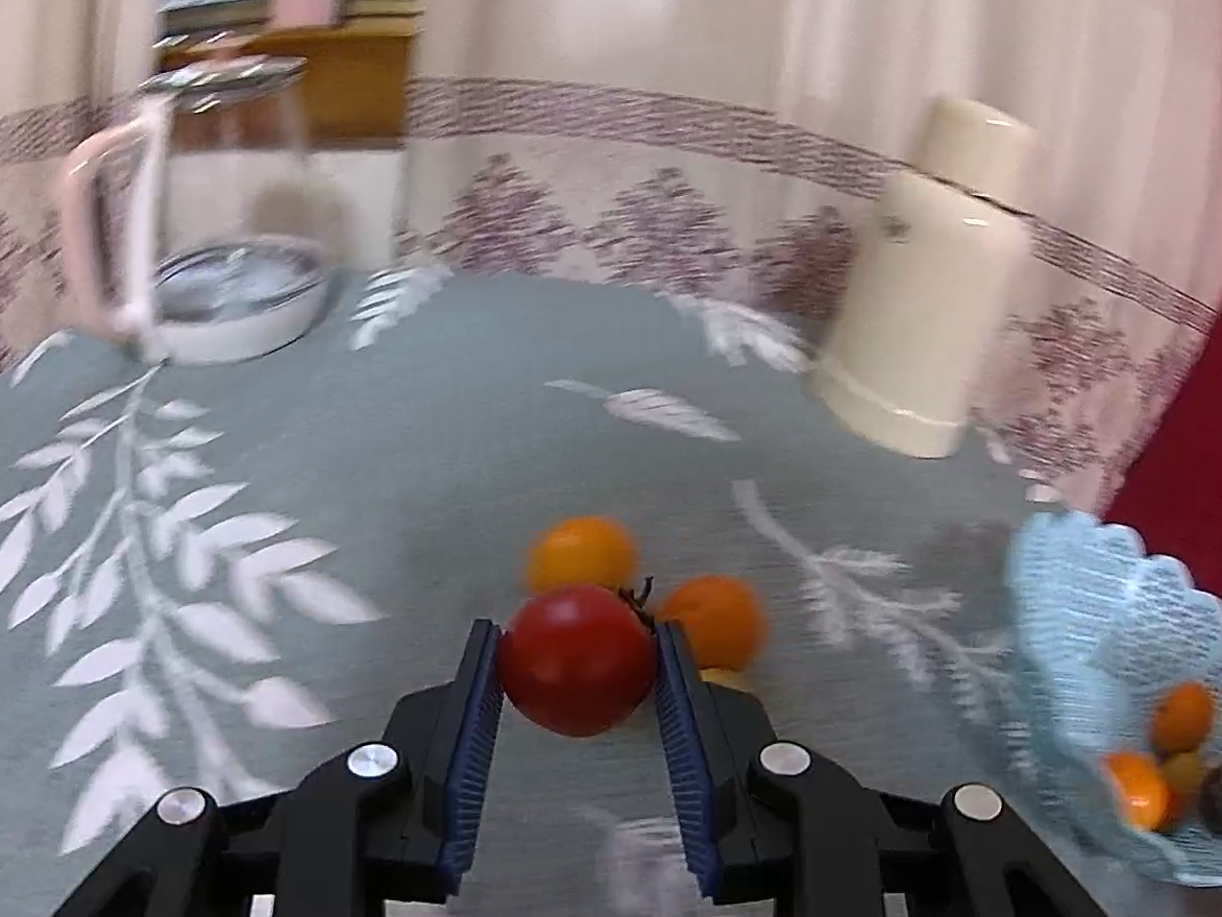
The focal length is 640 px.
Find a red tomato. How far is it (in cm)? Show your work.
Position in the image: (577, 655)
Edge pixels: (522, 606), (629, 712)
Span in the image = sqrt((629 - 522)^2 + (712 - 606)^2) = 151 px
Actual span: about 2.8 cm
Distance from the camera = focal length * actual span / span in the image = 640 * 2.8 / 151 = 11.9 cm
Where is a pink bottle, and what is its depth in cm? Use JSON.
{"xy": [304, 1], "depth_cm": 43.5}
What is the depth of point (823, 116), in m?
0.53
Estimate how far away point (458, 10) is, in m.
0.40
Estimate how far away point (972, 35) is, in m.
0.45
